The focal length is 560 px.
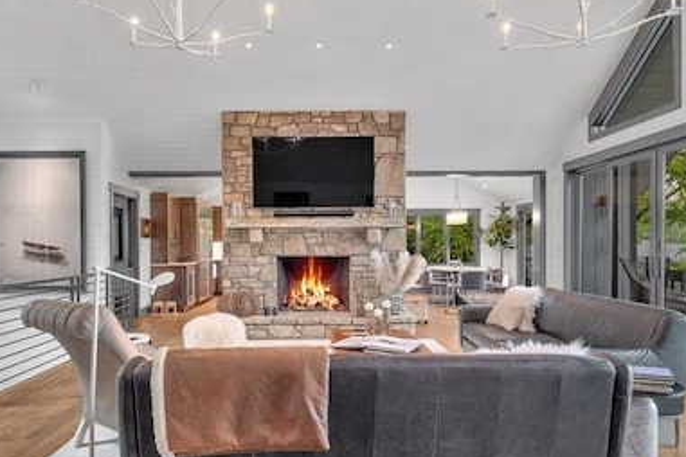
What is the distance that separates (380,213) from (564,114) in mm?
2822

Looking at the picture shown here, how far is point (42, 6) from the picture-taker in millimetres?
5696

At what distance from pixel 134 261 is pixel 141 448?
7447 mm

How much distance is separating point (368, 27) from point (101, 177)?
3.92 metres

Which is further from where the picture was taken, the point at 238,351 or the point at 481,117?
the point at 481,117

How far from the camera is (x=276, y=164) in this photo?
746 cm

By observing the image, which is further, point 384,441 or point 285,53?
point 285,53

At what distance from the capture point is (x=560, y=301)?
4835 mm

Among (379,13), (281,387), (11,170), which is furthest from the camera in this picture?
(11,170)

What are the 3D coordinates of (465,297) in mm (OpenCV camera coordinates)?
(2153, 1243, 10010)

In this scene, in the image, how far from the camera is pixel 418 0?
19.3 ft

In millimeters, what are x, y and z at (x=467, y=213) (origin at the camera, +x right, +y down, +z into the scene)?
(3023, -358, 13925)

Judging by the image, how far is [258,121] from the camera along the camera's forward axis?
750 cm

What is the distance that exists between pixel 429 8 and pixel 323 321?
3956 mm

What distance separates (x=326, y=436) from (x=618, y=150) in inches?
248

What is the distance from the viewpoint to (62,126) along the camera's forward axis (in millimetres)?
7267

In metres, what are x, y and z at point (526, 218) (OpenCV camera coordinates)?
(4.22, -0.21, 13.16)

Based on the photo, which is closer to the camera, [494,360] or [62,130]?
[494,360]

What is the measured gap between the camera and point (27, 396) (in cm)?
424

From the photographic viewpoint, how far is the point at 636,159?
6.86 metres

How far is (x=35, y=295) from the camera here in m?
7.09

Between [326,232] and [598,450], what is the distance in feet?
18.6

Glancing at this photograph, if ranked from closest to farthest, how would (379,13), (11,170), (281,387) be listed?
(281,387)
(379,13)
(11,170)
